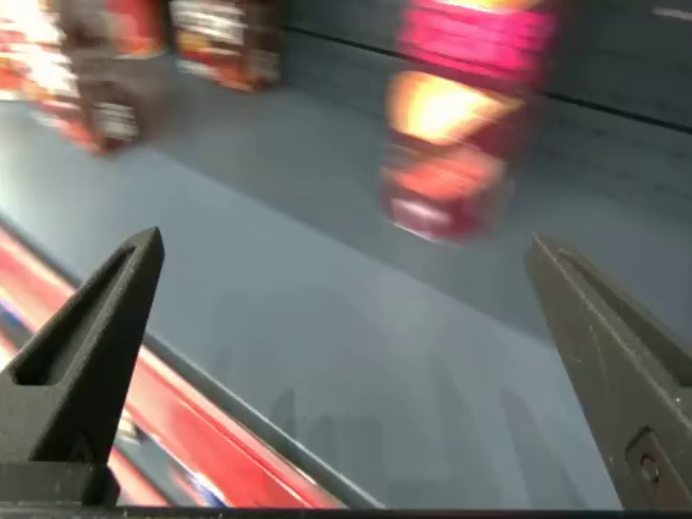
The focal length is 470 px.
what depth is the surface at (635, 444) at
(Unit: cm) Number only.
8.6

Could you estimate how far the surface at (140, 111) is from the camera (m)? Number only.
0.426

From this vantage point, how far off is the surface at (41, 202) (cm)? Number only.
32.9

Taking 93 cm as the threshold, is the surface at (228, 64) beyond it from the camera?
No.

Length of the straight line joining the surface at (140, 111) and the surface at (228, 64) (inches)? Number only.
3.7

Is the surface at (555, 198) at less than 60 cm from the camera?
Yes.

